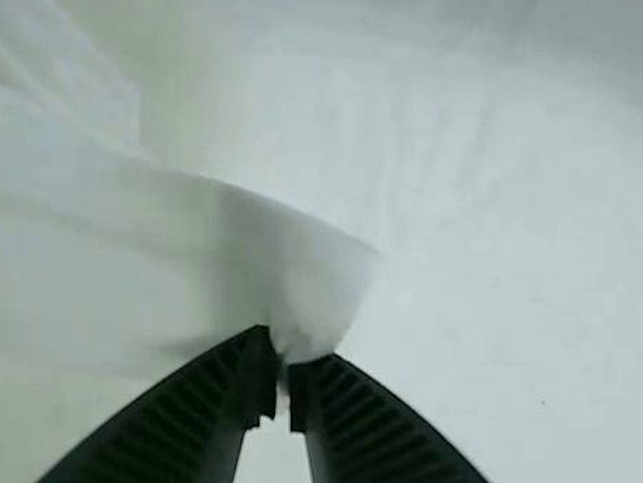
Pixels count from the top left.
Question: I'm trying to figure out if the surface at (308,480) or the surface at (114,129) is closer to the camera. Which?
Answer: the surface at (114,129)

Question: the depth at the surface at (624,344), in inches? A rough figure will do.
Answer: 8 in

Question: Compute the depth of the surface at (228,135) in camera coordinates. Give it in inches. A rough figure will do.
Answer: 7 in

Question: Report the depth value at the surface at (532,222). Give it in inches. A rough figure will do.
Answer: 7 in

